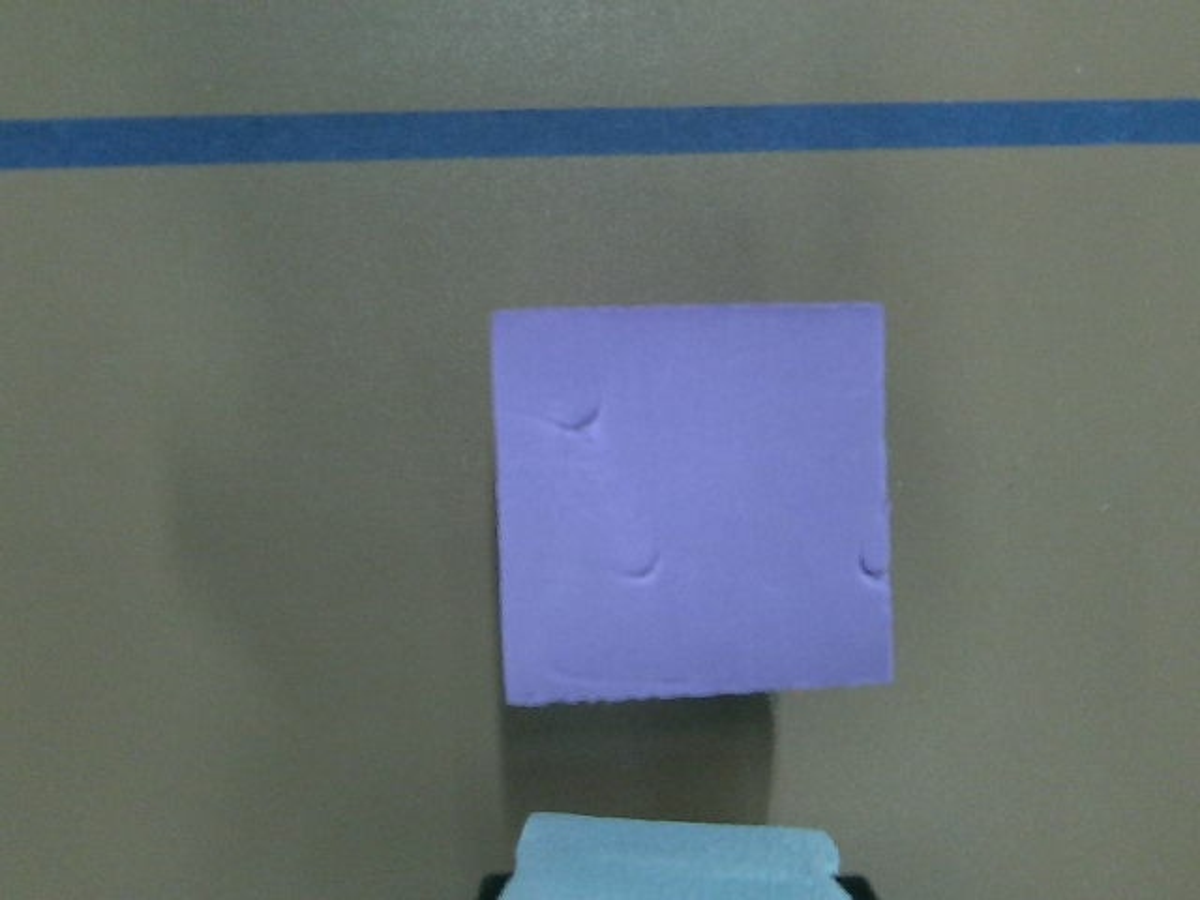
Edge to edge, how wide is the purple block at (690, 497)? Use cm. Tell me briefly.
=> For the purple block at (690, 497), the width is 6.1 cm.
